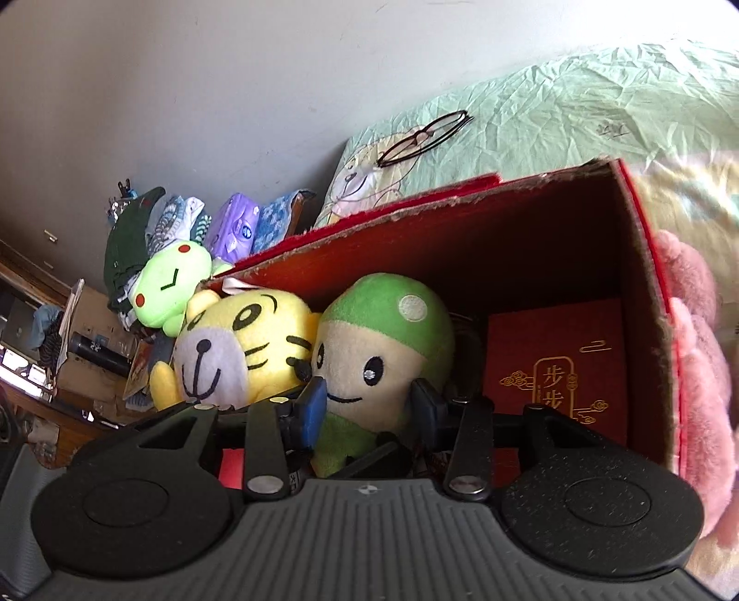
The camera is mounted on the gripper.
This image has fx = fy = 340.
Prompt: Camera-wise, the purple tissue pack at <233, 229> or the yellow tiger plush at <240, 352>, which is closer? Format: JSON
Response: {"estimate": "yellow tiger plush"}

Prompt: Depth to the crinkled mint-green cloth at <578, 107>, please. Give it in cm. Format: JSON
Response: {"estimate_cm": 27.7}

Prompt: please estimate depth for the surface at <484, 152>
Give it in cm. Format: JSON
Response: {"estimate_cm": 33.0}

